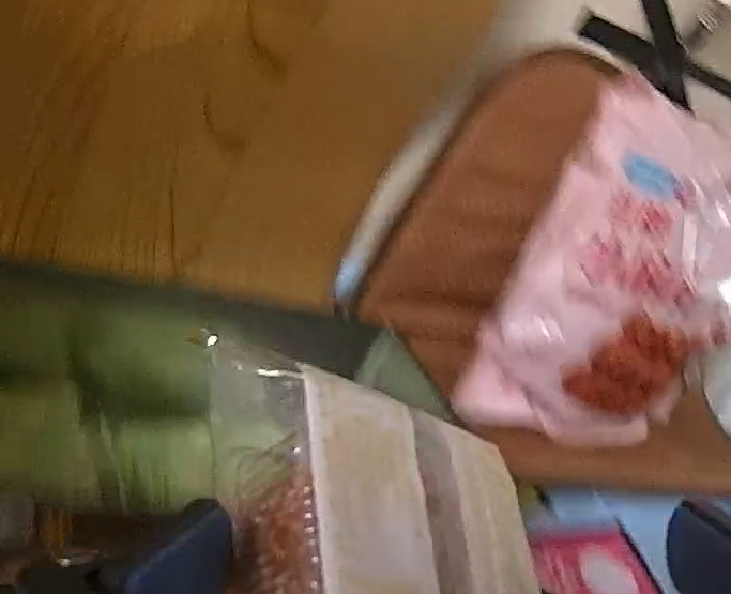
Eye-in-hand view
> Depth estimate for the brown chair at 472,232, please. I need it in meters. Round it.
0.50 m.
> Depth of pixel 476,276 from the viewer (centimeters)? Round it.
52 cm.
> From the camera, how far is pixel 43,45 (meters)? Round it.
0.34 m.
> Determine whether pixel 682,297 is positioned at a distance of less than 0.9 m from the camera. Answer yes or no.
Yes.
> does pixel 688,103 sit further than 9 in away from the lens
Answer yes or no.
Yes.
